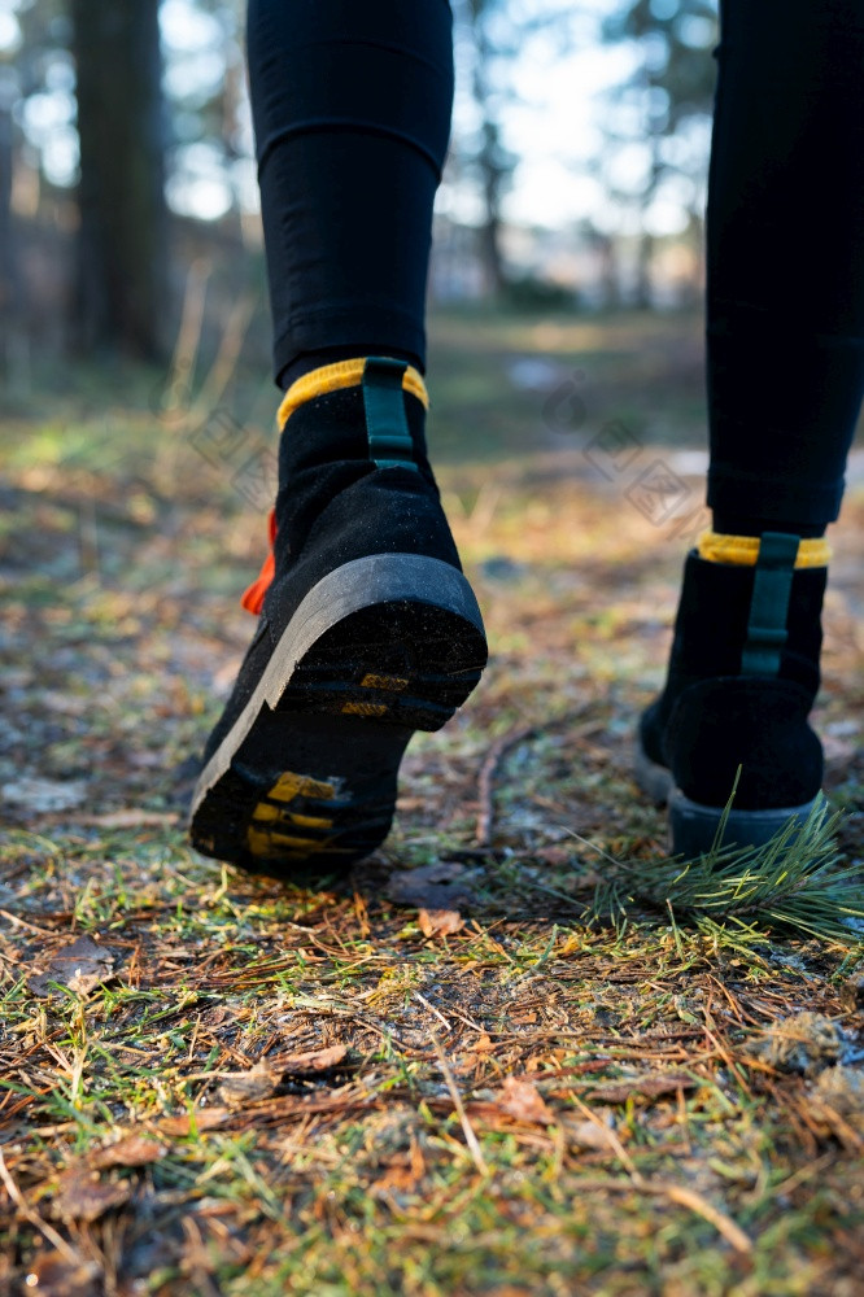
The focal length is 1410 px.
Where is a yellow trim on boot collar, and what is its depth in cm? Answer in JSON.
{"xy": [339, 381], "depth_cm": 74.4}
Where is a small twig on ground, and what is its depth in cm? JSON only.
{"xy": [683, 1201], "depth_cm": 56.1}
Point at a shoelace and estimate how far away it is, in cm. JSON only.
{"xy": [265, 573], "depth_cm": 80.9}
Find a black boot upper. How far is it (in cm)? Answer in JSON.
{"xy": [738, 699], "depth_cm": 78.4}
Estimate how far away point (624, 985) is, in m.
0.716
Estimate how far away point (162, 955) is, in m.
0.776
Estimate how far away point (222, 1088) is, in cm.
65.4
